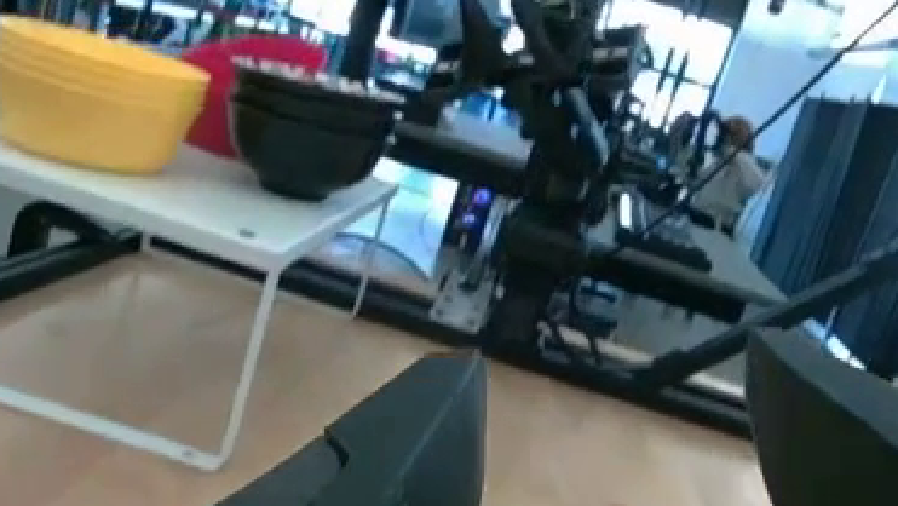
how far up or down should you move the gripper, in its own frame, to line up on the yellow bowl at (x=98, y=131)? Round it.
Move 5 cm down.
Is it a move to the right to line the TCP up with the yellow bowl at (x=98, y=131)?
No.
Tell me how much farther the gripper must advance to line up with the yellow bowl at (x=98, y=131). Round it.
Roughly 33 cm ahead of the tips.
